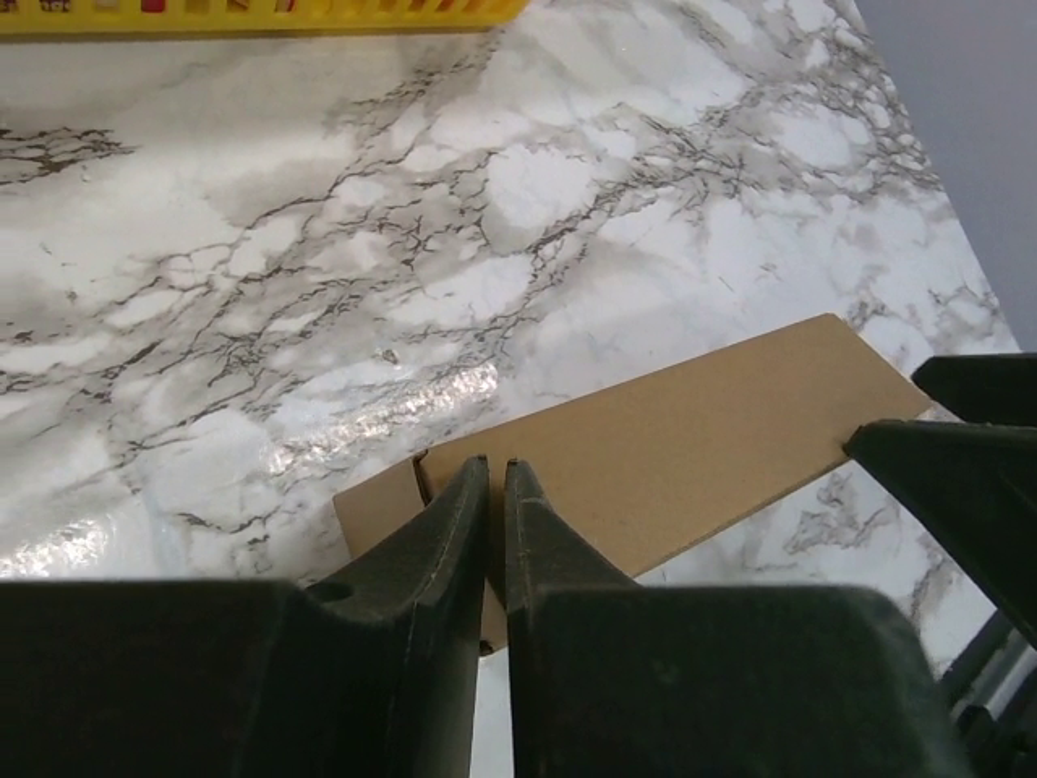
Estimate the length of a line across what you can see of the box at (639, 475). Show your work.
Physical span ≈ 4.9 cm
Edge pixels: (596, 392), (679, 552)
Span in pixels = √((679 − 596)² + (552 − 392)²) = 180 px
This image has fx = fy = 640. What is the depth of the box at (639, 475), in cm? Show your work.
Depth = focal length × physical span / span in pixels = 640 × 4.9 / 180 = 17.4 cm
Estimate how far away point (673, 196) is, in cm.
35.4
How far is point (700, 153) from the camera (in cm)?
37.4
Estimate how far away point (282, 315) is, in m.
0.238
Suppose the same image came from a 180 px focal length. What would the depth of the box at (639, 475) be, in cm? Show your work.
Depth = focal length × physical span / span in pixels = 180 × 4.9 / 180 = 4.9 cm
